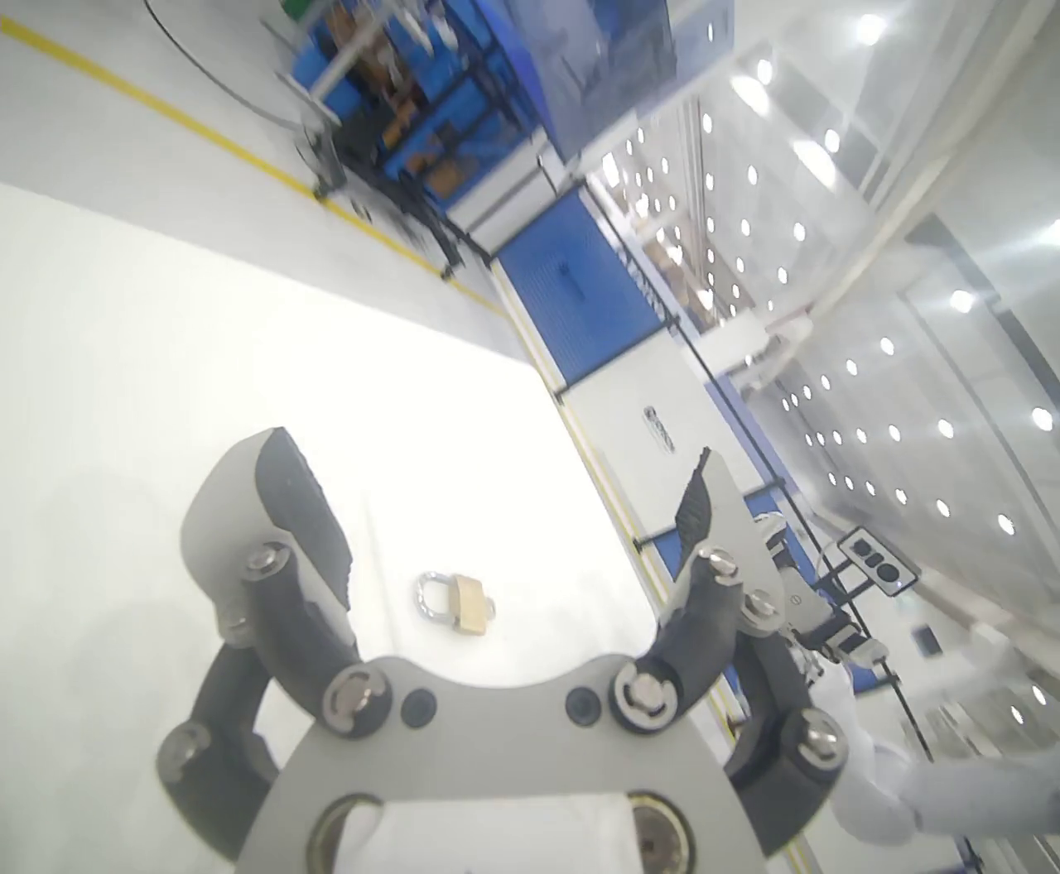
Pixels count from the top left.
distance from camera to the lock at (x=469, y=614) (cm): 33.7
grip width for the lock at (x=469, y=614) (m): 0.042
